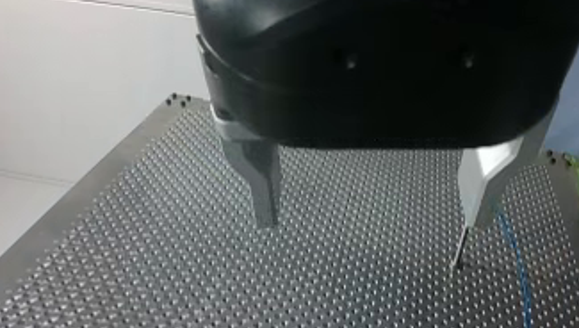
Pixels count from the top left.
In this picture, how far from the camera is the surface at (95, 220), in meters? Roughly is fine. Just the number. 0.80
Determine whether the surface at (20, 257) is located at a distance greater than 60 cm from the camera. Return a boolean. True
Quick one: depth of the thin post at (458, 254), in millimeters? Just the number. 733
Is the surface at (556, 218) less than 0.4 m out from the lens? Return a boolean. False
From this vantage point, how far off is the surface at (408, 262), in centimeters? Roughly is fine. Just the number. 74
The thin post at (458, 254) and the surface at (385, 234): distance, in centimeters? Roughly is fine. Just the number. 11
